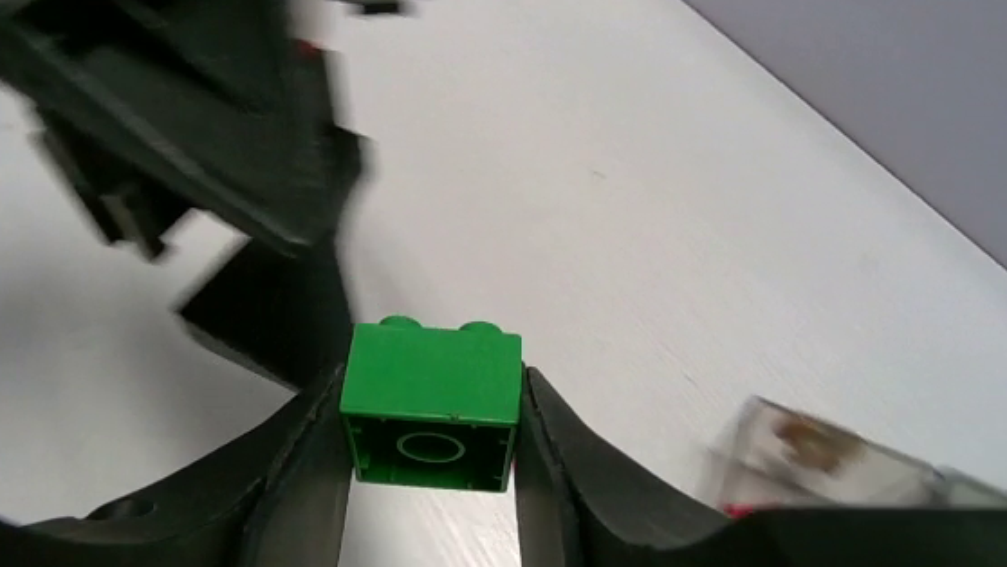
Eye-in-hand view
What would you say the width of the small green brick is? I'd put it at 3.1 centimetres.
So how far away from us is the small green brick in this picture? That's 12.4 centimetres.
